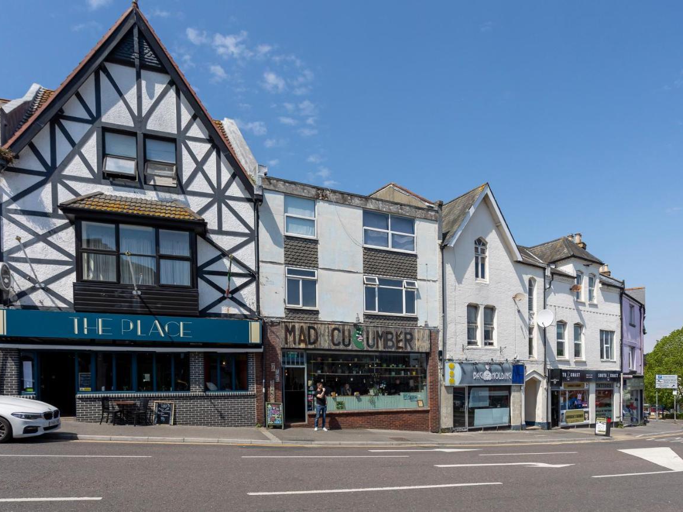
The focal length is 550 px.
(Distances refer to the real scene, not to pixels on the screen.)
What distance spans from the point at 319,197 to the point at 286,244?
2473 millimetres

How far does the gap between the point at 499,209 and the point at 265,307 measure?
1306 cm

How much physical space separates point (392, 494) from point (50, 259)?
13.2 metres

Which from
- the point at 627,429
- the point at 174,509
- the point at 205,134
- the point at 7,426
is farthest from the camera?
the point at 627,429

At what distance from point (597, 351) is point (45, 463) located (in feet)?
101

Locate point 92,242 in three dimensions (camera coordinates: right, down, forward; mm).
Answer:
(-7833, -434, 17535)

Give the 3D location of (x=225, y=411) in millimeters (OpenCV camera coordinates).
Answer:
(-3988, 5349, 19035)

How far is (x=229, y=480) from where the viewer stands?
928 cm

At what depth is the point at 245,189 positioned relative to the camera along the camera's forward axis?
20294 mm

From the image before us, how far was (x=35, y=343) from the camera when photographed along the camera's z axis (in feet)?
54.8

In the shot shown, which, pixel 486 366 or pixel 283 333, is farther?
pixel 486 366

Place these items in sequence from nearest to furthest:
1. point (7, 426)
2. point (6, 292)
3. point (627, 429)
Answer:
point (7, 426) < point (6, 292) < point (627, 429)

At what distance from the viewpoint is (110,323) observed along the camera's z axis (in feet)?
56.3

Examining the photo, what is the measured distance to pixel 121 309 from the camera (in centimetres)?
1749

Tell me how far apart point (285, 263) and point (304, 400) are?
5.24m

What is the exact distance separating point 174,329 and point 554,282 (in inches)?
828

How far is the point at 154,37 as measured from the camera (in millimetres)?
19217

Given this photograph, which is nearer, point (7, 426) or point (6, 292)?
point (7, 426)

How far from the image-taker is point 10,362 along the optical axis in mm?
16378

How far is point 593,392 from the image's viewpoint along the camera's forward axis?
32.0m

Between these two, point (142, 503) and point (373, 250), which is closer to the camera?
point (142, 503)

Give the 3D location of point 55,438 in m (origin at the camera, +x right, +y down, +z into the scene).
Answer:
(-7.12, 4.53, 13.86)

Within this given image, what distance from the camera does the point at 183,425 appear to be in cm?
1824
